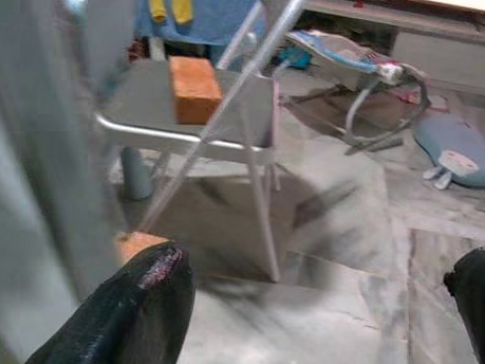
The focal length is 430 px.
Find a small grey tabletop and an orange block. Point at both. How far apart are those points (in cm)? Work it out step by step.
Small grey tabletop: at (143, 95), depth ≈ 94.0 cm
Orange block: at (196, 89), depth ≈ 88.0 cm
Offset in the image plane ≈ 12.9 cm
Depth offset = 94.0 - 88.0 = 6.0 cm
Distance = sqrt(offset in the image plane^2 + depth offset^2) = sqrt(12.9^2 + 6.0^2) = 14.2 cm
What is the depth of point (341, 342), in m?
1.028
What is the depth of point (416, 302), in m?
1.152
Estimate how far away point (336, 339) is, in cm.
103.4
